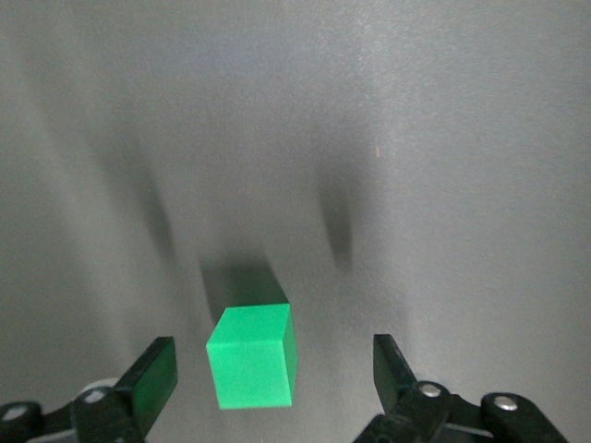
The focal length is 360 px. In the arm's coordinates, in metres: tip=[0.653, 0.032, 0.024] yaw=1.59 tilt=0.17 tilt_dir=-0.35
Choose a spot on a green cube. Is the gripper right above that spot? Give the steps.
Green cube: pixel (251, 355)
Spot straight below the gripper: (275, 360)
Offset right in the image ≈ -0.010 m
Offset up in the image ≈ 0.008 m
Image right, in the arm's axes = (cos(yaw), sin(yaw)) = (cos(1.59), sin(1.59)) = (-0.019, 1.000)
Image up, in the arm's axes = (-sin(yaw), cos(yaw)) = (-1.000, -0.019)
Move = offset right × image right + offset up × image up = -0.010 × (-0.019, 1.000) + 0.008 × (-1.000, -0.019) = (-0.008, -0.010) m
New position = tip + move = (0.653, 0.032) + (-0.008, -0.010) = (0.645, 0.022) m
Length of the move = √((-0.008)² + (-0.010)²) = 0.013 m
Lined up (within 0.02 m)? 0.013 < 0.02, so yes
